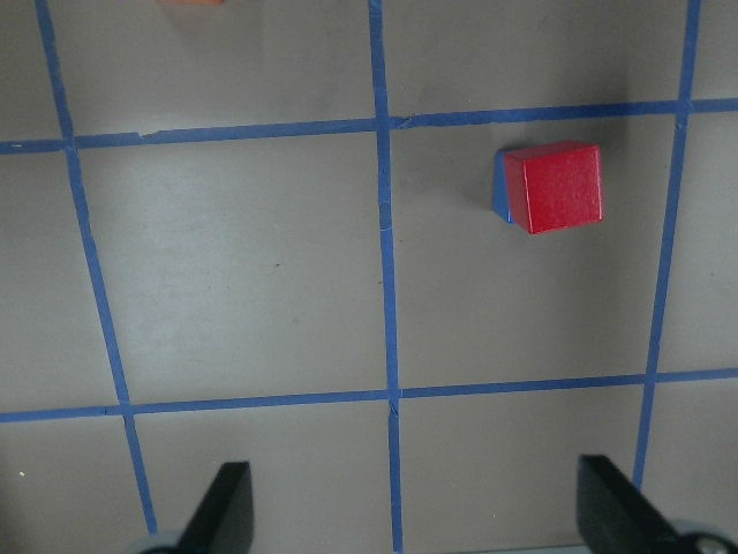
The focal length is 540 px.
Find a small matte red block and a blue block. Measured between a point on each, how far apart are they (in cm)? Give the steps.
Small matte red block: at (555, 179), depth ~ 34.1 cm
Blue block: at (501, 207), depth ~ 41.5 cm
Offset across the image ~ 1.8 cm
Depth offset = 41.5 - 34.1 = 7.4 cm
Straight-line distance = sqrt(offset across the image**2 + depth offset**2) = sqrt(1.8**2 + 7.4**2) = 7.6 cm
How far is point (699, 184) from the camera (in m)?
0.441
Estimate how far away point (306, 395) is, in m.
0.493
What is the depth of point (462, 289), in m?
0.465
